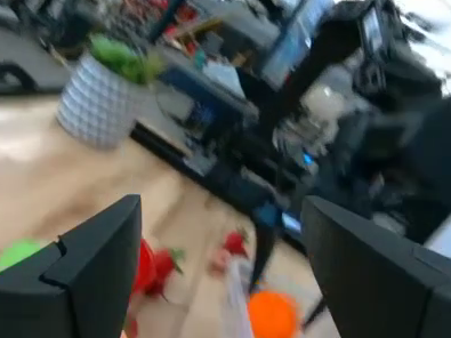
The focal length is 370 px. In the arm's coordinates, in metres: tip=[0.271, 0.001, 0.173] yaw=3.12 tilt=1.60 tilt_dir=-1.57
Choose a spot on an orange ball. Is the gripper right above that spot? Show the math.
Orange ball: at (281, 310)
Spot straight below the gripper: below the picture
Offset right in the picture ≈ 0.190 m
Offset up in the picture ≈ 0.215 m
Picture right, in the arm's axes = (cos(yaw), sin(yaw)) = (cos(3.12), sin(3.12)) = (-1.000, 0.022)
Picture up, in the arm's axes = (-sin(yaw), cos(yaw)) = (-0.022, -1.000)
Move = offset right × picture right + offset up × picture up = 0.190 × (-1.000, 0.022) + 0.215 × (-0.022, -1.000) = (-0.195, -0.211) m
New position = tip + move = (0.271, 0.001) + (-0.195, -0.211) = (0.076, -0.210) m
Distance to move = √((-0.195)² + (-0.211)²) = 0.287 m
Lined up (within 0.02 m)? 0.287 ≥ 0.02, so no
